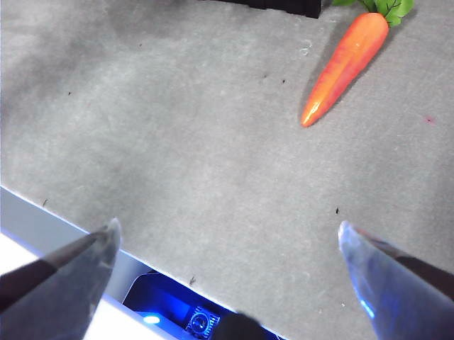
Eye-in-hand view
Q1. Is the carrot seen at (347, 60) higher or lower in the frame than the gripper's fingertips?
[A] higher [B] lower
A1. A

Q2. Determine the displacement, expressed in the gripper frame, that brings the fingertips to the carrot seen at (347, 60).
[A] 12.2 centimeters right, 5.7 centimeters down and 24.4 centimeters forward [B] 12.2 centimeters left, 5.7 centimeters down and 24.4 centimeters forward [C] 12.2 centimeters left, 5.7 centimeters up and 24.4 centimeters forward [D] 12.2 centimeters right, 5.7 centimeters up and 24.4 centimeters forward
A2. D

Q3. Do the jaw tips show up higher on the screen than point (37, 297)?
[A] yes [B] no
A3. A

